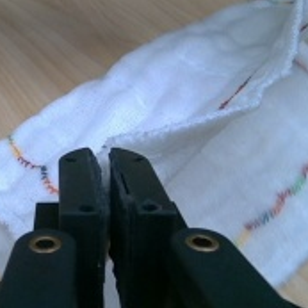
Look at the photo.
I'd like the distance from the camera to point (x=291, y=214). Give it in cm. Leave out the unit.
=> 22.5
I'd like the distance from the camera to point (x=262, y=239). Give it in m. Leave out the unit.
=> 0.210
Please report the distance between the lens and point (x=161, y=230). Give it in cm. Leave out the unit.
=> 7.8
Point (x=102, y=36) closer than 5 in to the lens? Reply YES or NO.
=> NO
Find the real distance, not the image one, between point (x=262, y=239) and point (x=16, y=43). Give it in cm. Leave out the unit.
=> 18.9
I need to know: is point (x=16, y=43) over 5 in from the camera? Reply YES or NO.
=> YES
